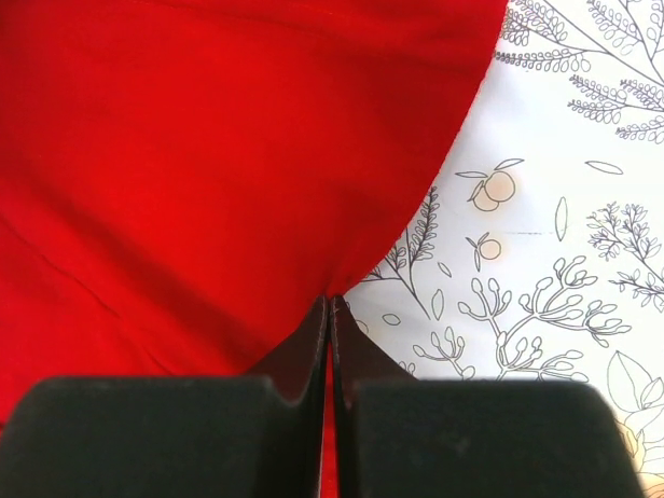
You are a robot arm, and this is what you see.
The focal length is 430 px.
the spot at column 426, row 7 camera distance	11.6 cm.
the spot at column 229, row 326 camera distance	15.8 cm.
the spot at column 109, row 25 camera distance	13.2 cm.
the spot at column 320, row 144 camera distance	13.3 cm.
the spot at column 465, row 280 camera distance	14.2 cm.
the spot at column 362, row 284 camera distance	14.9 cm.
